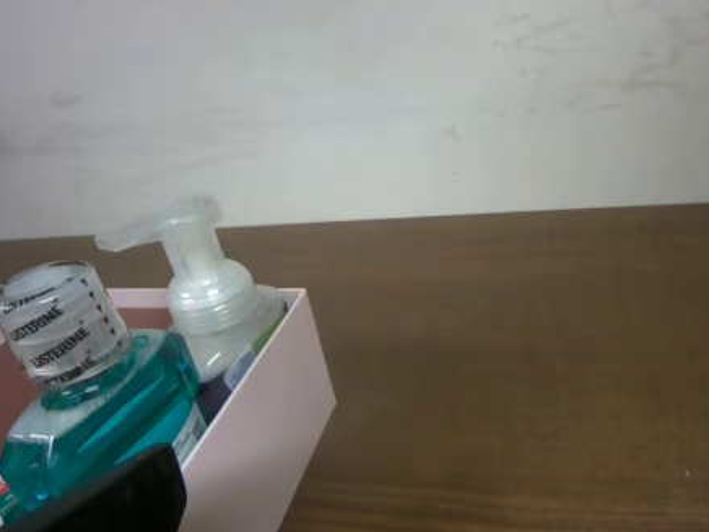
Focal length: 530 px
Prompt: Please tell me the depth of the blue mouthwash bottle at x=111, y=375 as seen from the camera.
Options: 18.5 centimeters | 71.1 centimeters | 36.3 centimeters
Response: 18.5 centimeters

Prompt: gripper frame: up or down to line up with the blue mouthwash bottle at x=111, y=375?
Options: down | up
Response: down

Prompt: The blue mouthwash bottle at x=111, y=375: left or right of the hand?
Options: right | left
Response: left

